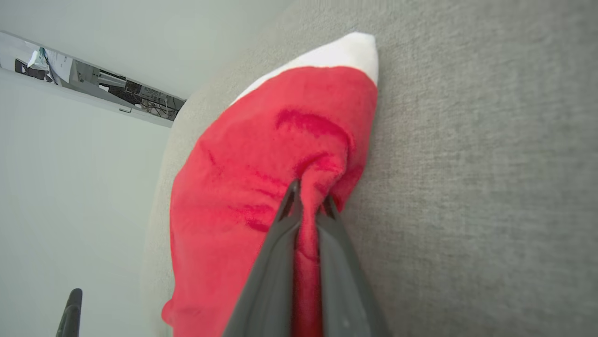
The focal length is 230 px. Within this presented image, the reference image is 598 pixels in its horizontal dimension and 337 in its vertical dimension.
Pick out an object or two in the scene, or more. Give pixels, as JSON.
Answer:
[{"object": "fabric", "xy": [262, 187]}]

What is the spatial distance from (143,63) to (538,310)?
114.8 centimetres

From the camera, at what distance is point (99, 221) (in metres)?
0.812

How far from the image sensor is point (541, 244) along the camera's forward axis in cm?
7.0

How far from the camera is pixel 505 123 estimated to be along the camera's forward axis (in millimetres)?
86

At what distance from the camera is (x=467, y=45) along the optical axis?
0.342 feet

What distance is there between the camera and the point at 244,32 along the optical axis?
665 mm

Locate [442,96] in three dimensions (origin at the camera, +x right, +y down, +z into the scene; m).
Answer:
(0.067, -0.033, 0.105)

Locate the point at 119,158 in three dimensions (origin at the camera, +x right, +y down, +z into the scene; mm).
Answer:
(-675, -33, 851)

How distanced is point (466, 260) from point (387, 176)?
0.150 feet

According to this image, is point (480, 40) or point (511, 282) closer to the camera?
point (511, 282)

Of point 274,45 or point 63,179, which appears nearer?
point 274,45

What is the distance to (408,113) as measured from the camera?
0.114 meters

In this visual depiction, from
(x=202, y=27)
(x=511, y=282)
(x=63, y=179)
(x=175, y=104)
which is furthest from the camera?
(x=175, y=104)

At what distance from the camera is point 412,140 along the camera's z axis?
0.109 meters

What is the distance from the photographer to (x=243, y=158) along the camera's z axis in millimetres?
126

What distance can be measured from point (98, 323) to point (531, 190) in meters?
1.146

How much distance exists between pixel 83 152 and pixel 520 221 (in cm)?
108.6
